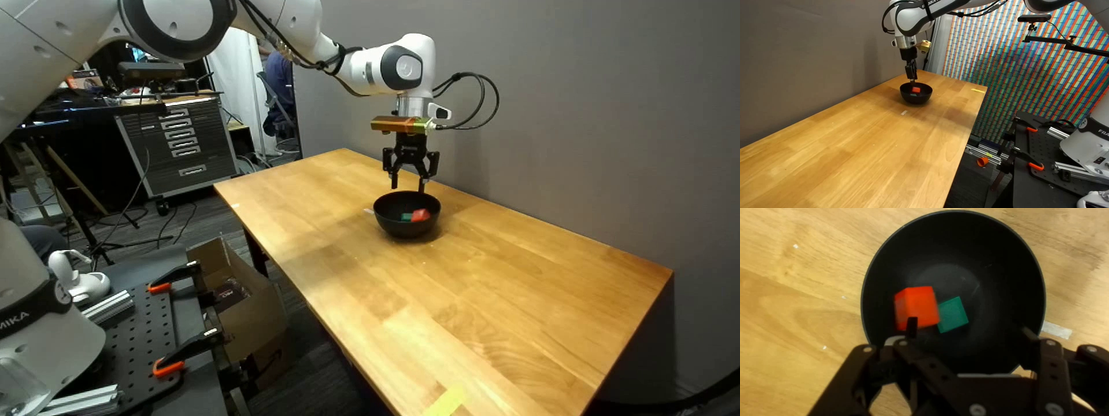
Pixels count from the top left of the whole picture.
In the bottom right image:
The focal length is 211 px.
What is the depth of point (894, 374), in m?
0.117
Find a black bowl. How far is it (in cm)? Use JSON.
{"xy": [1006, 259], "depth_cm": 22.2}
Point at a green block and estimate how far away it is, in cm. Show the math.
Position in the image: (953, 314)
Edge pixels: (945, 301), (955, 328)
Apparent span = √((955 − 945)² + (328 − 301)²) = 29 px
Actual span ≈ 3.3 cm
Depth = focal length × actual span ÷ apparent span = 211 × 3.3 ÷ 29 = 24.0 cm
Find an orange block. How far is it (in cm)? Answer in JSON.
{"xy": [922, 305], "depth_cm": 20.6}
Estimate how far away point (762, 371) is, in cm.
28.1
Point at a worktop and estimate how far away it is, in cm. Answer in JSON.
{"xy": [795, 309], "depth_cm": 27.0}
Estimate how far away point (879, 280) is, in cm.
21.1
